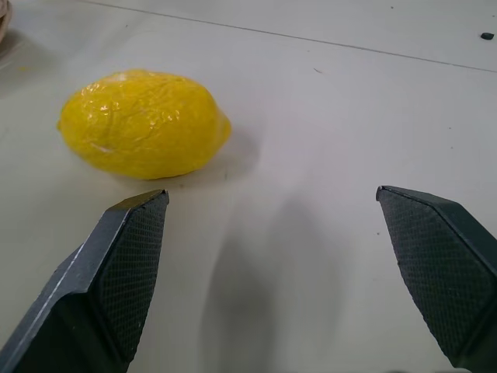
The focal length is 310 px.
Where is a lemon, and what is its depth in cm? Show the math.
Position in the image: (145, 123)
Edges: (60, 111), (228, 137)
Span in pixels = sqrt((228 - 60)^2 + (137 - 111)^2) = 170 px
Real span: about 7.8 cm
Distance = focal length * real span / span in pixels = 310 * 7.8 / 170 = 14.2 cm
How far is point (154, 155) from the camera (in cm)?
13.4
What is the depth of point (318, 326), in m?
0.116
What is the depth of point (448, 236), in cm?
6.8
